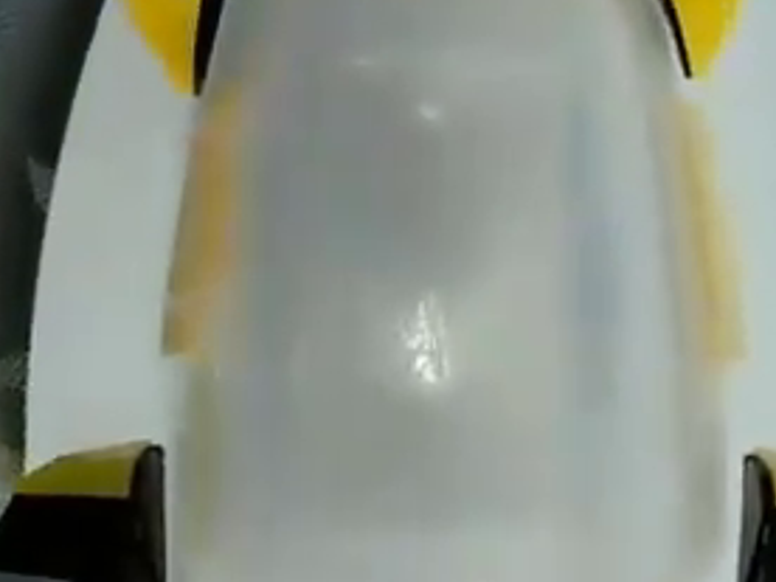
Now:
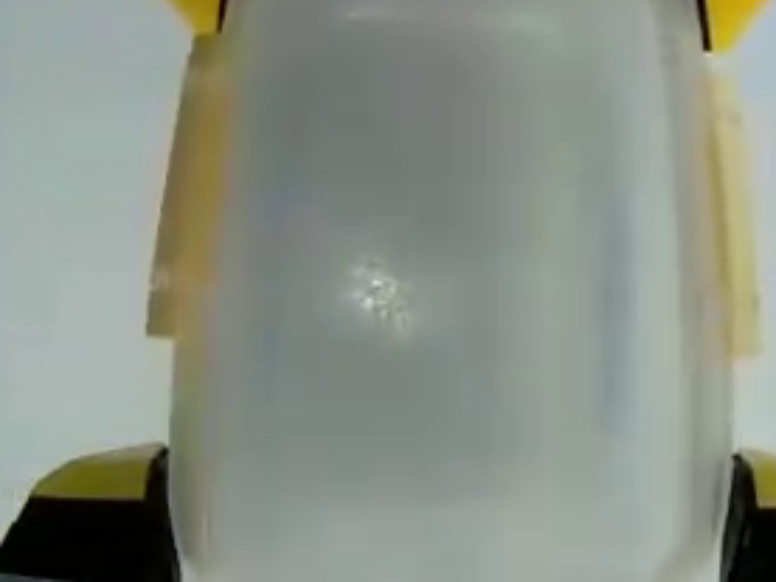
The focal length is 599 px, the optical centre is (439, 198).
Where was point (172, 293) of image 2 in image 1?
moved
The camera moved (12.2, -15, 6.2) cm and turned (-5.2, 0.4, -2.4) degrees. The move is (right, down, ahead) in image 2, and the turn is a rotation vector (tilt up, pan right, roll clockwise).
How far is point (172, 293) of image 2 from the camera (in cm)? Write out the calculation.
In image 1: it moved, so can't triangulate
Depth by eye ≈ 11.3 cm
